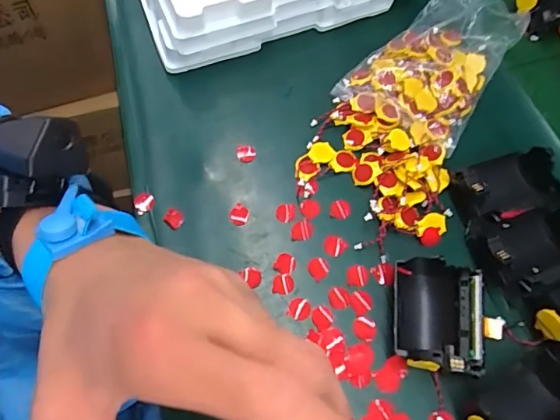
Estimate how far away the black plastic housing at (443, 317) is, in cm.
31.7
